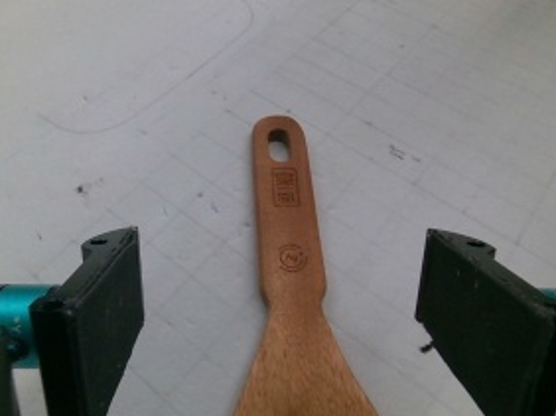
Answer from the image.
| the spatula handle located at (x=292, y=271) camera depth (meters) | 0.160 |
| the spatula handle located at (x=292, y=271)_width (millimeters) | 23 |
